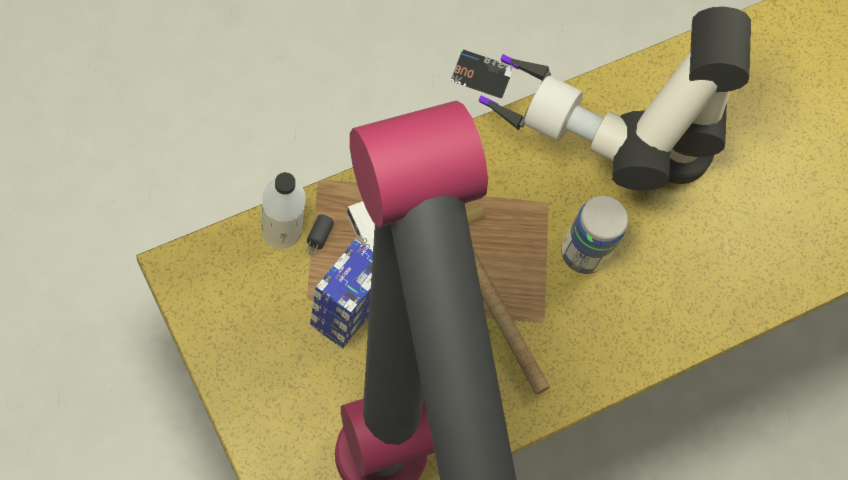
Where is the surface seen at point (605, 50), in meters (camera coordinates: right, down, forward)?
(0.395, -0.413, 3.297)

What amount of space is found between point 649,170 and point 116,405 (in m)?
1.199

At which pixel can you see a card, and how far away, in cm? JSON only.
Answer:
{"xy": [482, 73], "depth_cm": 233.3}

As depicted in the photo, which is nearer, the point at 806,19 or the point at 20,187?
the point at 806,19

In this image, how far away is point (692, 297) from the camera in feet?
7.897

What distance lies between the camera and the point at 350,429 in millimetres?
2082

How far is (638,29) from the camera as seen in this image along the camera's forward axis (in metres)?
3.327

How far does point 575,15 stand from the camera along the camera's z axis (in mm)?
3321

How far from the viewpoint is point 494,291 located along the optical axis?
234.5 cm

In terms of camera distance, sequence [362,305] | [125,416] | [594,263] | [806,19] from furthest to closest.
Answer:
[125,416] → [806,19] → [594,263] → [362,305]

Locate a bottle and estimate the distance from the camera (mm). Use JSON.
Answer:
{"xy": [282, 211], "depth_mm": 2229}

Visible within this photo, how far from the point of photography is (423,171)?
148.3 cm

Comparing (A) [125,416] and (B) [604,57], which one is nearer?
(A) [125,416]

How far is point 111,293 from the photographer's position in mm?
2963

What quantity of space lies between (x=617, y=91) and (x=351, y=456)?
2.549ft

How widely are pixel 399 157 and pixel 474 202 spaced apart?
95.1 centimetres

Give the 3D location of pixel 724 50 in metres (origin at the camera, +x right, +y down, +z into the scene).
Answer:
(0.423, -0.267, 2.130)

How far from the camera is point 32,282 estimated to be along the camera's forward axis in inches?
116.23

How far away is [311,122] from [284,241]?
85.9 cm
